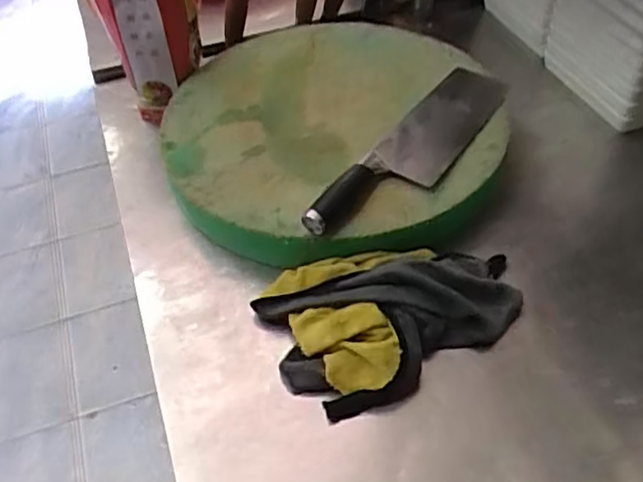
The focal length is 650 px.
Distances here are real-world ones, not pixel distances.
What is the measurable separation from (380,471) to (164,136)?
461 mm

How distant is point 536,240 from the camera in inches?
28.79

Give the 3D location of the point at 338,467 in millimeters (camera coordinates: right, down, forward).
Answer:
(14, 193, 555)

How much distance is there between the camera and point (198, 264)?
716mm

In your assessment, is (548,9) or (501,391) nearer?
(501,391)

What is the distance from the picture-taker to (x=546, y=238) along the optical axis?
73.4cm

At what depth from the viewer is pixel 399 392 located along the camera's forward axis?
0.582 m

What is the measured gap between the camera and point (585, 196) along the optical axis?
0.772 meters

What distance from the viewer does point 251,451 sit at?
1.851 ft

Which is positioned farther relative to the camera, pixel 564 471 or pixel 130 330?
pixel 130 330

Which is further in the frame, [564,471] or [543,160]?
[543,160]

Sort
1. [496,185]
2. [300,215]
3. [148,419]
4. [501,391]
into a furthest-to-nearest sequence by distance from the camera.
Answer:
[148,419] > [496,185] > [300,215] > [501,391]

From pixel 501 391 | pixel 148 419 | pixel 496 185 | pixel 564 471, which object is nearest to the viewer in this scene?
pixel 564 471

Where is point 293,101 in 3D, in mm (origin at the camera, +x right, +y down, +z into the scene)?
(-34, -171, 799)

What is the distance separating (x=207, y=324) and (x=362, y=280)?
6.35 inches

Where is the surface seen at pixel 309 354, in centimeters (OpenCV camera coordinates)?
(-1.1, 10.6, 61.0)

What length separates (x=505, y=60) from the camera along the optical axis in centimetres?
96.5

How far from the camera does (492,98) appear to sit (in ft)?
2.598

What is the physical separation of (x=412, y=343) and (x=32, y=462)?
3.564 feet

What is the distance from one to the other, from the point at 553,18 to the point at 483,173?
32.9 cm

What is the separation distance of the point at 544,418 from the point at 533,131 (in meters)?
0.440

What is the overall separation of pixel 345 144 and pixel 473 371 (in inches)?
12.51

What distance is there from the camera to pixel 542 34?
928 mm
